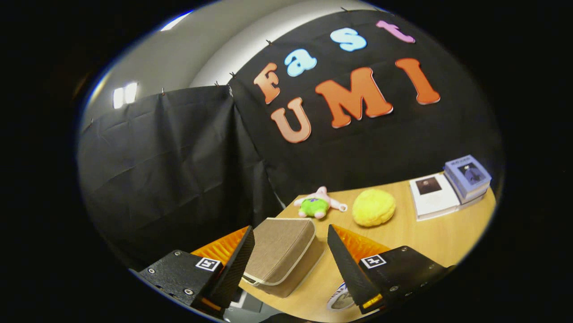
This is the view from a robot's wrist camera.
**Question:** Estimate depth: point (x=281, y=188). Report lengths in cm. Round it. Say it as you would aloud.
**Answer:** one hundred twenty-seven centimetres

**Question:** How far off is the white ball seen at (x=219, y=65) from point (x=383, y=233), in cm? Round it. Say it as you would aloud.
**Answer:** not in frame

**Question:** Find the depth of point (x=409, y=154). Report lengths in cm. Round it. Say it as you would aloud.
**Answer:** fifty-seven centimetres

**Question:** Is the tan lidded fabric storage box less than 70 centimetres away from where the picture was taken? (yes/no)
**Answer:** yes

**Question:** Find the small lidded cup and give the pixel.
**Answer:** not in this picture

